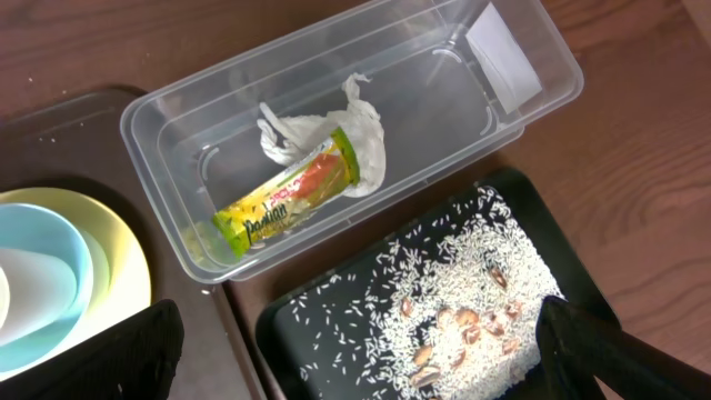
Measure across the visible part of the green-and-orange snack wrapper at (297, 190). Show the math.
Real span: about 13.1 cm
Edges: (226, 240), (353, 151)
Apparent span = sqrt((353 - 226)^2 + (240 - 151)^2) = 155 px
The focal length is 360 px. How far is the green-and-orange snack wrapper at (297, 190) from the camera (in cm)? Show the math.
Distance = focal length * real span / apparent span = 360 * 13.1 / 155 = 30.4 cm
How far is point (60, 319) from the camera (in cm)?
25.5
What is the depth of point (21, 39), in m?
0.342
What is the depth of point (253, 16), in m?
0.369
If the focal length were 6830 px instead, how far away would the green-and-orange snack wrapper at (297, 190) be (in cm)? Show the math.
Distance = focal length * real span / apparent span = 6830 * 13.1 / 155 = 577.2 cm
